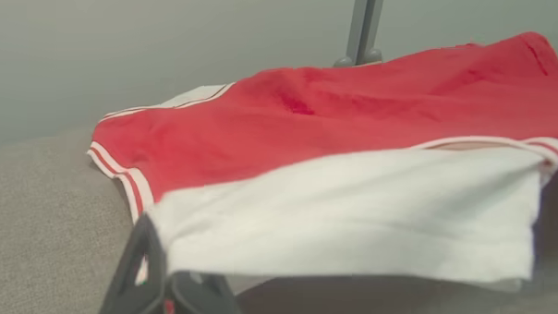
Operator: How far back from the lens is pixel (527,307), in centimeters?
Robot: 24.2 cm
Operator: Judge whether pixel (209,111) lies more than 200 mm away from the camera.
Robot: yep
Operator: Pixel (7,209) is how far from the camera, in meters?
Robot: 0.270 m
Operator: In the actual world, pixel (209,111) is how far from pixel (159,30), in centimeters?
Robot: 35.1 cm
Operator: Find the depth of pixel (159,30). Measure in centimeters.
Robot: 67.3 cm
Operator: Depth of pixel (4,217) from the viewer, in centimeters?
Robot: 26.3 cm
